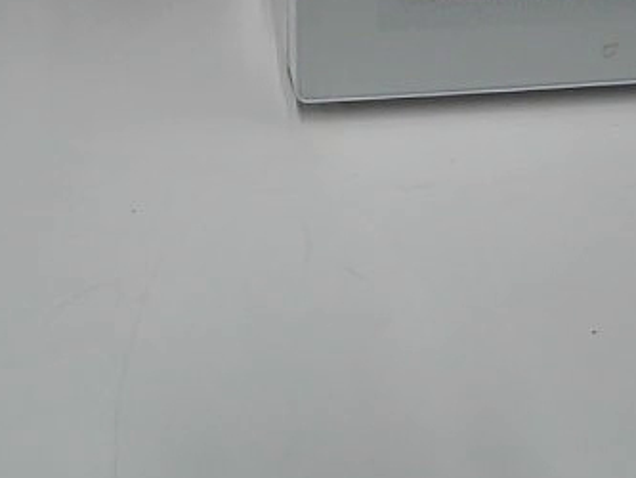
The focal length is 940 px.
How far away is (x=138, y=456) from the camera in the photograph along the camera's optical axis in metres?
0.394

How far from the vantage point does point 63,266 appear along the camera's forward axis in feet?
1.528

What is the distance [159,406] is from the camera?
1.347 ft

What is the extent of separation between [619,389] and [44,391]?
0.834 ft

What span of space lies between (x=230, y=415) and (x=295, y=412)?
0.092 ft

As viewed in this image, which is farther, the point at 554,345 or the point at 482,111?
the point at 482,111

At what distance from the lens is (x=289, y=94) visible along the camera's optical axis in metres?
0.558

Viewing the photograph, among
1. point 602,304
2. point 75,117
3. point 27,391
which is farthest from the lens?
point 75,117

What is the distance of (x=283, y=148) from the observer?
0.527 meters

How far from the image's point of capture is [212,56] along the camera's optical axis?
583 mm

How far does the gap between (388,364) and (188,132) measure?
7.52 inches

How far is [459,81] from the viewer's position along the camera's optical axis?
530 millimetres

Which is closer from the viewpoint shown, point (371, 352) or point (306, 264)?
point (371, 352)

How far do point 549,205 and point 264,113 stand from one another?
0.170 meters

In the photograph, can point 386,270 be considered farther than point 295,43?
No

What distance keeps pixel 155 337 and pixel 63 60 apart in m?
0.224

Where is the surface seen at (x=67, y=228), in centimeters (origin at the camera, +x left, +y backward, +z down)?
(12.7, -48.4, -0.5)

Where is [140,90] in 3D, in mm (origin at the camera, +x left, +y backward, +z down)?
(104, -560, -87)

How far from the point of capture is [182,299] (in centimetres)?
45.2

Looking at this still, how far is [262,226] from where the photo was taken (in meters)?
0.486

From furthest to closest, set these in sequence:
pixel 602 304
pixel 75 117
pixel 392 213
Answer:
1. pixel 75 117
2. pixel 392 213
3. pixel 602 304

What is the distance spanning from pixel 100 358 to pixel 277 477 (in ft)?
0.334

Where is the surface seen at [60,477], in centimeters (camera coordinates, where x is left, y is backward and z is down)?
(10.5, -38.7, 9.7)
